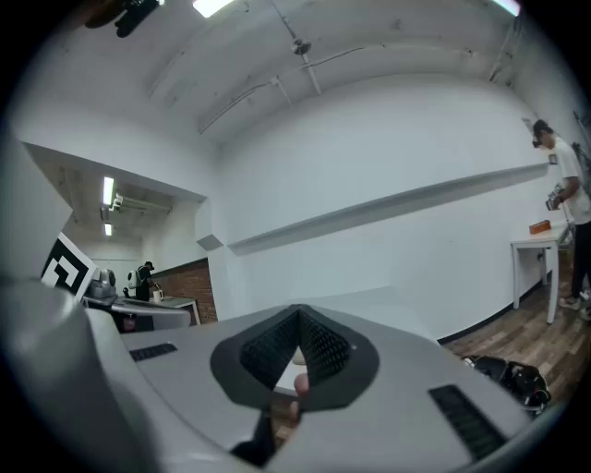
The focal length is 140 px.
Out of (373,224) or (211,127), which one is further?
(211,127)

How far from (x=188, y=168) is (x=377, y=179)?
2278 millimetres

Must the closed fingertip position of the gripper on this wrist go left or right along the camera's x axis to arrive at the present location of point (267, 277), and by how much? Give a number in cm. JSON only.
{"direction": "left", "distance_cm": 34.0}

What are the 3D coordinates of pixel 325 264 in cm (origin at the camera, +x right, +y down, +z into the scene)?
(29.5, 28.6, 137.5)

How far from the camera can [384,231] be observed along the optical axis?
1.18 meters

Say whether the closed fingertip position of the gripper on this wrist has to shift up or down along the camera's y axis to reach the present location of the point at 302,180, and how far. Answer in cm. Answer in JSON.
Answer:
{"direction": "up", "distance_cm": 63.4}

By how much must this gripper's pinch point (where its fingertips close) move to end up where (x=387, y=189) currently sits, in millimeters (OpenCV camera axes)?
(803, -459, 956)

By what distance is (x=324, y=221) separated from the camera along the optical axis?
1.42 meters

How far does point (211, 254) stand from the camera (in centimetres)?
180.8

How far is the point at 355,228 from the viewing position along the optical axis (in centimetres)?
129.2

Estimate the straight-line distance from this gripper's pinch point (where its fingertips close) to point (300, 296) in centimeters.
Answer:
146.4

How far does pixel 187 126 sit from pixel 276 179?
1841mm

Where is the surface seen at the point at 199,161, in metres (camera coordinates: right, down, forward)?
(-1.437, -1.124, 1.701)

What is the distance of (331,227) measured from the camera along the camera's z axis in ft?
4.56

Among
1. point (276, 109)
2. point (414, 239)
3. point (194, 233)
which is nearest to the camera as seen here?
point (414, 239)

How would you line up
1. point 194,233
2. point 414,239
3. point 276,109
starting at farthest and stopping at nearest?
point 194,233
point 276,109
point 414,239

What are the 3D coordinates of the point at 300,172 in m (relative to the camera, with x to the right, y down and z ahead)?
(0.047, -0.684, 1.415)

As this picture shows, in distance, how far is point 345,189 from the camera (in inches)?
47.70

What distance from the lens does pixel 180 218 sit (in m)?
2.46

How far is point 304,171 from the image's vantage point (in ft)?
4.59

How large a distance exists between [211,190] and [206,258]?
1.06 meters

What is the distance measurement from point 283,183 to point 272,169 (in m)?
0.26

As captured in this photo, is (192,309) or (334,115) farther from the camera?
(192,309)

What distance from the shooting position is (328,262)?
1.36m

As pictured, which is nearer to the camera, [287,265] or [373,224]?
[373,224]

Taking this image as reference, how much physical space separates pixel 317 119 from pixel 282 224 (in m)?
1.36

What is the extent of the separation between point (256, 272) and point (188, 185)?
1461mm
